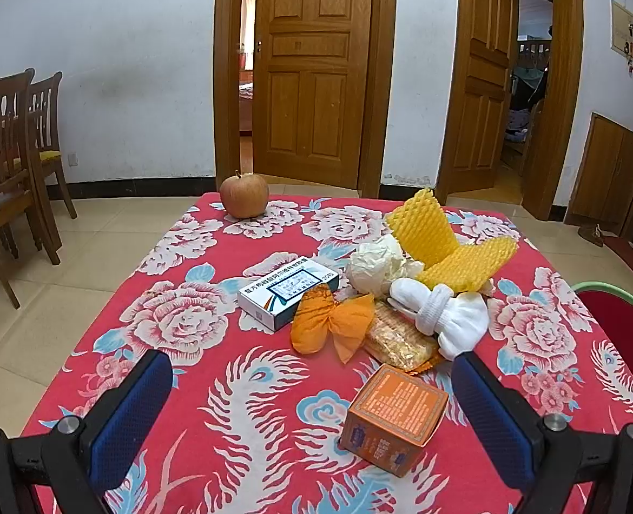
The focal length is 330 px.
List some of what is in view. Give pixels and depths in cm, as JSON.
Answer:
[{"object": "table", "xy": [264, 440], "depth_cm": 18.9}]

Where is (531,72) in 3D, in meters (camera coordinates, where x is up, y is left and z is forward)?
(2.238, -2.610, 2.952)

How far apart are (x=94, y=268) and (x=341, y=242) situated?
1316 millimetres

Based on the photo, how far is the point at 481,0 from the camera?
5.059ft

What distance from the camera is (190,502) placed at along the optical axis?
143mm

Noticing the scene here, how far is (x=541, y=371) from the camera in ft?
0.784

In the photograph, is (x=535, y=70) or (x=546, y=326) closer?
(x=546, y=326)

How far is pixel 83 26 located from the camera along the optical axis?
1306mm

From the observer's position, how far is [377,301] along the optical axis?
288mm

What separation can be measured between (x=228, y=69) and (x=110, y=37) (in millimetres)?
832

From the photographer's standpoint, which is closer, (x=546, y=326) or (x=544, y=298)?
(x=546, y=326)

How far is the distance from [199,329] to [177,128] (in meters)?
1.819

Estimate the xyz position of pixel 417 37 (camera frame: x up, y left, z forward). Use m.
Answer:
(1.195, -0.553, 1.465)

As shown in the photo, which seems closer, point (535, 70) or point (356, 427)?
point (356, 427)

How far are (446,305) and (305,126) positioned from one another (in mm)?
2040

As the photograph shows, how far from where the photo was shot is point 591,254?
163.1 cm

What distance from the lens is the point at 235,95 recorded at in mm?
1756

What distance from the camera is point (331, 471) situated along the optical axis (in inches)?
6.78
